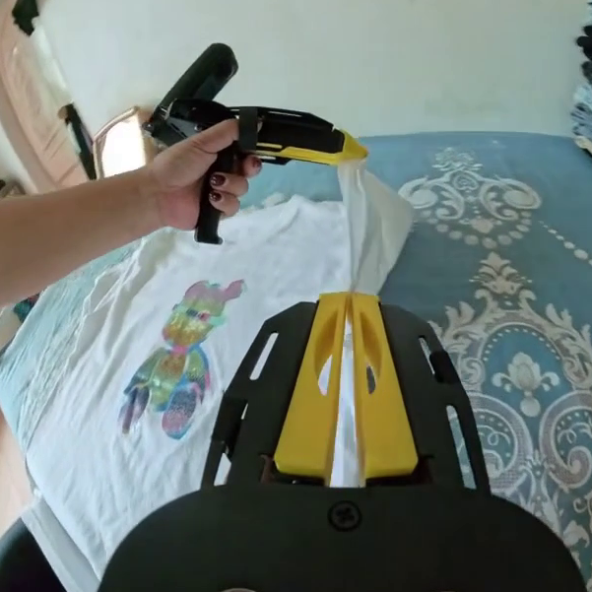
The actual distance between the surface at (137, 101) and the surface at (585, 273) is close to 126 centimetres.
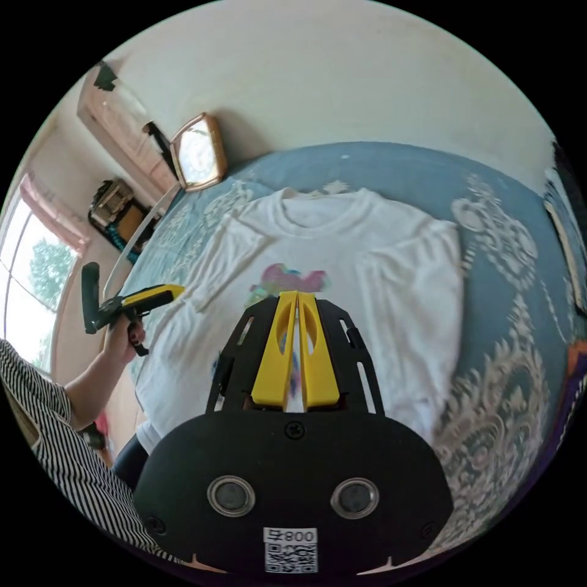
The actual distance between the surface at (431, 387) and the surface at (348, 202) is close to 32 centimetres.
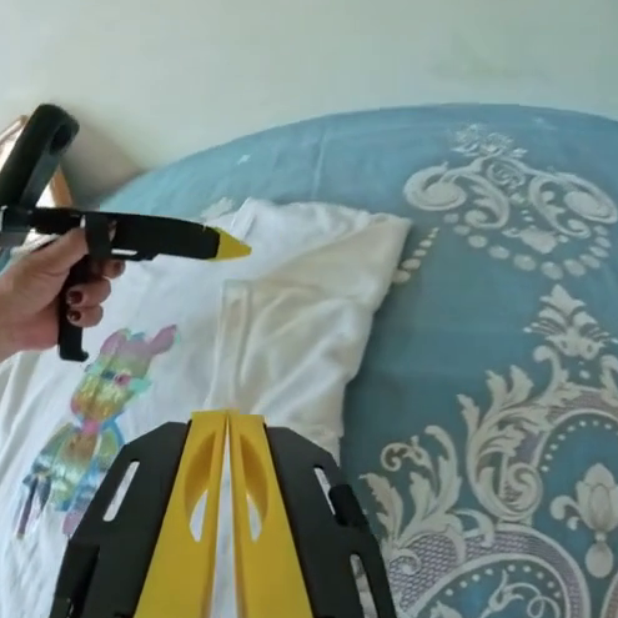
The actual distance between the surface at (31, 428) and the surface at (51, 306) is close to 19 centimetres.
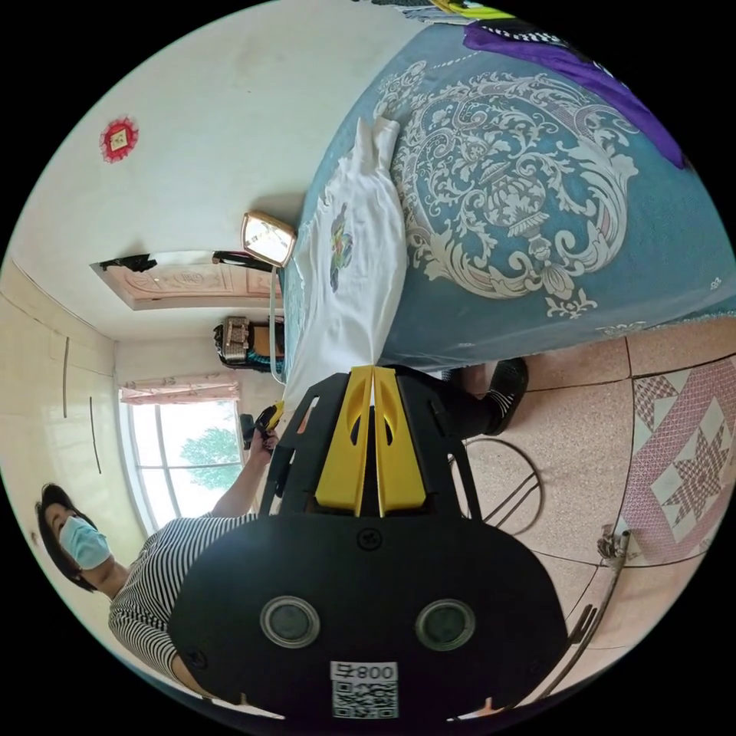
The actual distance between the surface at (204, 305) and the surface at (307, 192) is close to 183 centimetres.
